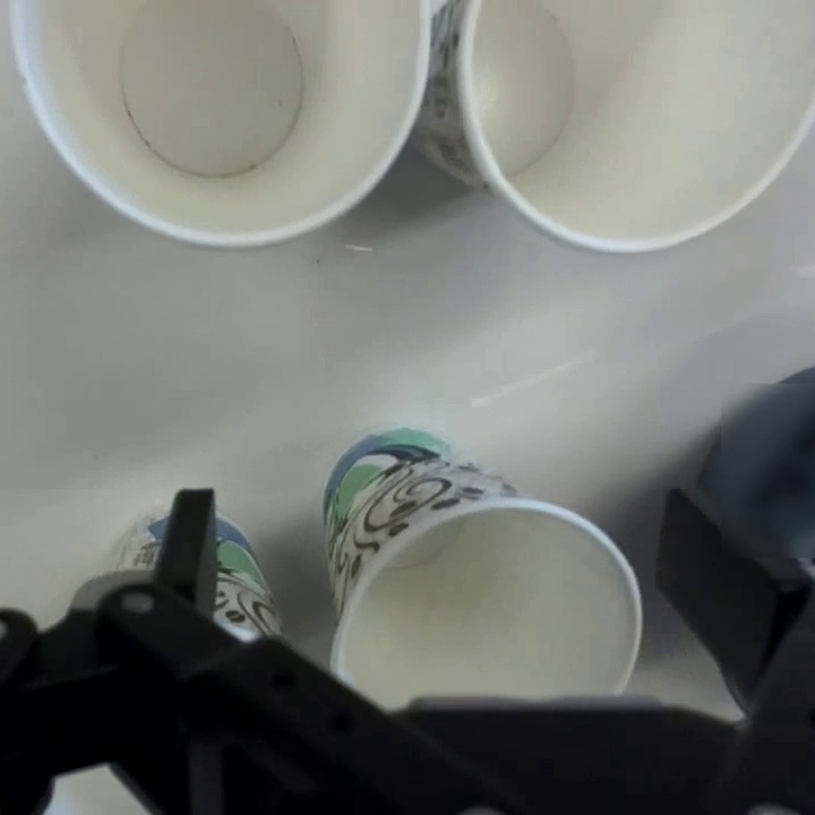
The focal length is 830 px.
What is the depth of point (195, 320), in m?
0.31
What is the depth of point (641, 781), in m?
0.09
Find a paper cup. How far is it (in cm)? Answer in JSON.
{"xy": [223, 105], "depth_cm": 28.3}
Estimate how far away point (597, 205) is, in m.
0.24
